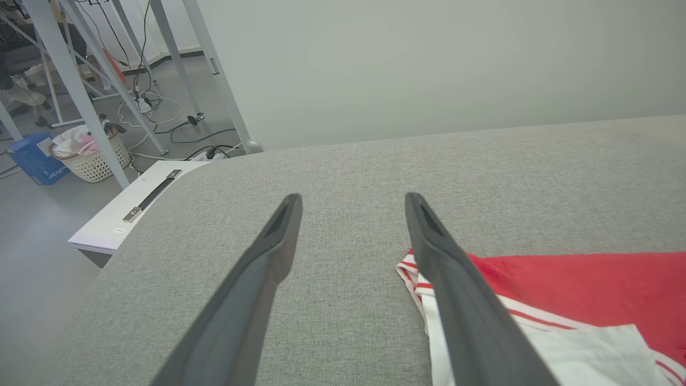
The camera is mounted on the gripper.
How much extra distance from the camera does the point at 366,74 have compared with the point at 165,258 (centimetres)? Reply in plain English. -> It's 27 centimetres farther away.
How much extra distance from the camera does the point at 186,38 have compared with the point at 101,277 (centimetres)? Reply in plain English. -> It's 216 centimetres farther away.
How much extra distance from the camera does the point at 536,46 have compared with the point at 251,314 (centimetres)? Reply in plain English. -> It's 44 centimetres farther away.
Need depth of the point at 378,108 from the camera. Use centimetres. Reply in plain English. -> About 61 centimetres from the camera.
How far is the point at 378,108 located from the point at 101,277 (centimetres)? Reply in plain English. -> 56 centimetres
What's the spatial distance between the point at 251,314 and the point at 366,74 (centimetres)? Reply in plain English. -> Looks like 57 centimetres.
